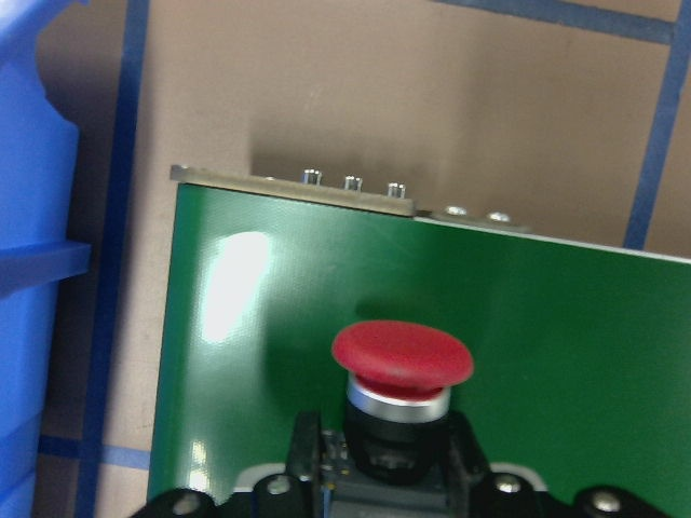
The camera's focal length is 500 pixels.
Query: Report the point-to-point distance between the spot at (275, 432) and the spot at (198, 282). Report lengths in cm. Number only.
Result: 5.8
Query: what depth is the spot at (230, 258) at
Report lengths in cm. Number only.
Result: 16.4
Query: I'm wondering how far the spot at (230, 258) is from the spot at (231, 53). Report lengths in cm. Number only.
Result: 11.0
